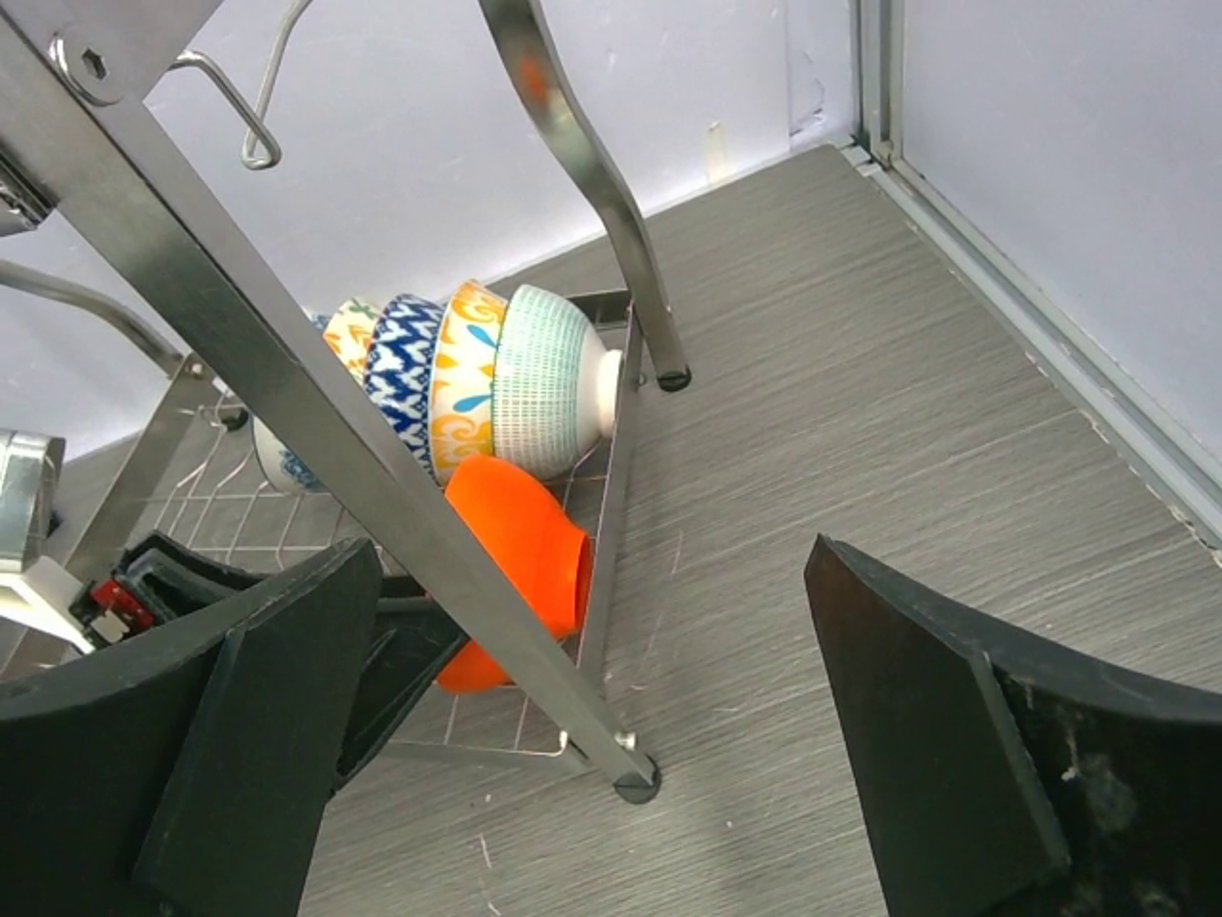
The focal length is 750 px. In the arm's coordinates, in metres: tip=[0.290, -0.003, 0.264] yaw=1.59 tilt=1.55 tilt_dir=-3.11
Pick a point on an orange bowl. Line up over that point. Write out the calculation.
Orange bowl: pixel (516, 516)
Where the gripper would land: (766, 838)
Gap right in the image ≈ -0.076 m
Gap up in the image ≈ 0.107 m
Image right, in the arm's axes = (cos(yaw), sin(yaw)) = (cos(1.59), sin(1.59)) = (-0.019, 1.000)
Image up, in the arm's axes = (-sin(yaw), cos(yaw)) = (-1.000, -0.019)
Move = gap right * image right + gap up * image up = -0.076 * (-0.019, 1.000) + 0.107 * (-1.000, -0.019) = (-0.106, -0.078) m
Target = tip + move = (0.290, -0.003) + (-0.106, -0.078) = (0.184, -0.081) m
Length of the move = sqrt((-0.106)^2 + (-0.078)^2) = 0.132 m
Lined up to begin with (within 0.02 m)? 0.132 >= 0.02, so no
